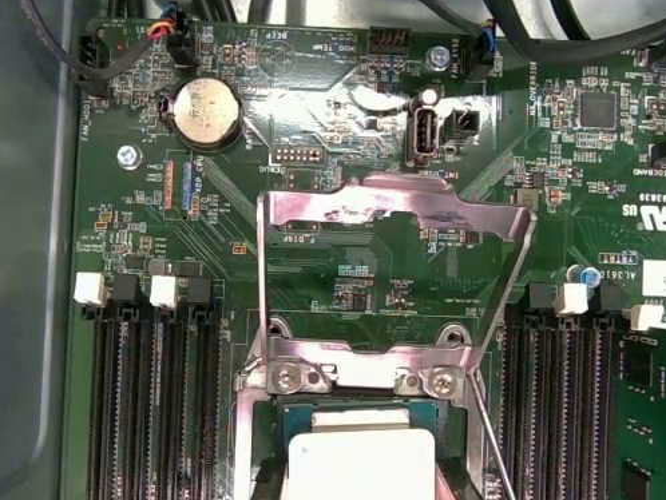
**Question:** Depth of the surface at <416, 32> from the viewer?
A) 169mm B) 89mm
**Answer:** A

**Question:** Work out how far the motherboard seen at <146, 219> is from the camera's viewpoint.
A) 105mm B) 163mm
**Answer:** B

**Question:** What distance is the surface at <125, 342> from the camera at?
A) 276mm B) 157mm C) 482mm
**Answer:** B

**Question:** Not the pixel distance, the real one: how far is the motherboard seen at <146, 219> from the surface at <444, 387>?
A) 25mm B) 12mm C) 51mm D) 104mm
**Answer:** D

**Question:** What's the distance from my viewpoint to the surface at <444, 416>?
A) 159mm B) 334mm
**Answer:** A

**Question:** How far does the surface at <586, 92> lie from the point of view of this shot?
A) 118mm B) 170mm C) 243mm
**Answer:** B

